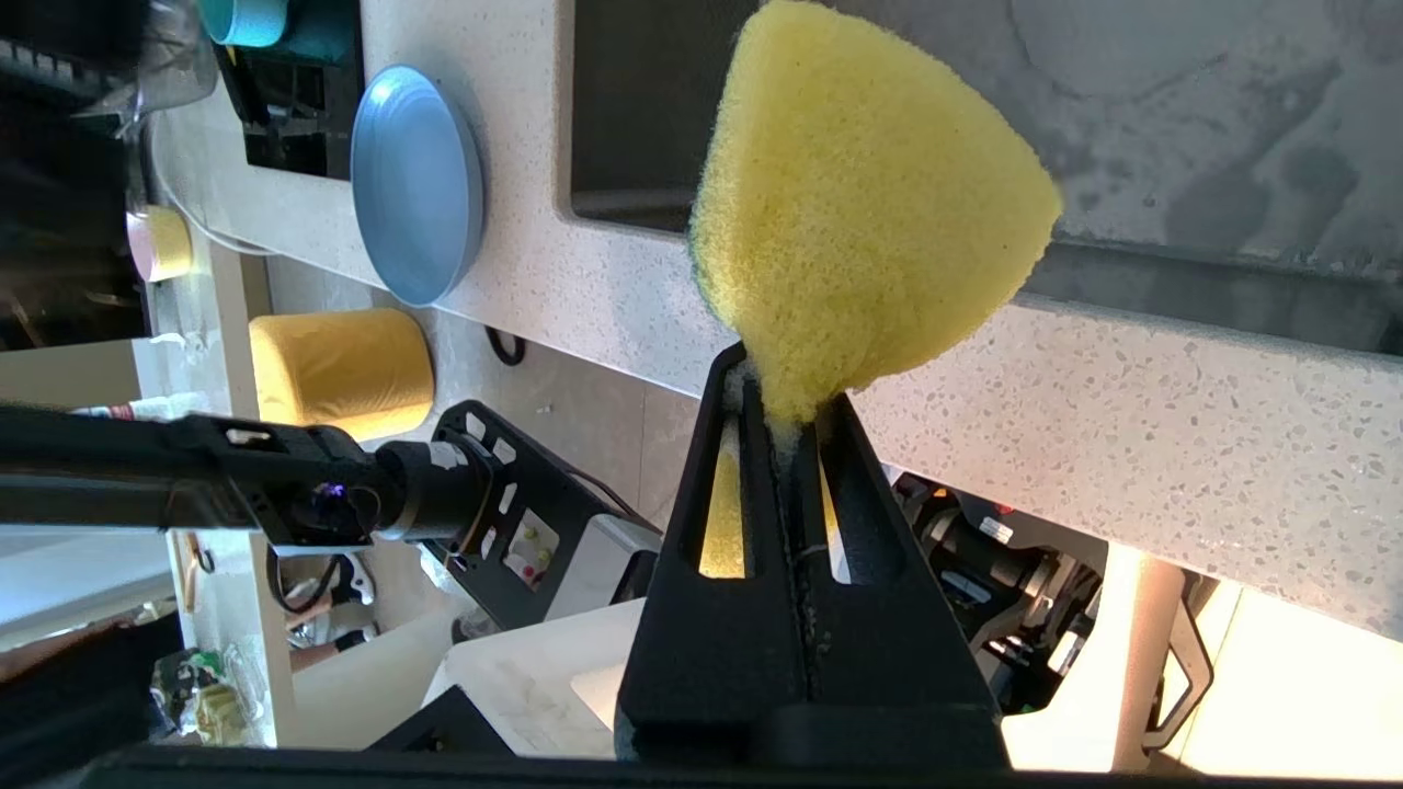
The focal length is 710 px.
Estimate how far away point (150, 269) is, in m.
1.101
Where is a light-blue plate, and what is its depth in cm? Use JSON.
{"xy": [417, 168], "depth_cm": 63.3}
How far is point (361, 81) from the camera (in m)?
0.669
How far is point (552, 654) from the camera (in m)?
0.360
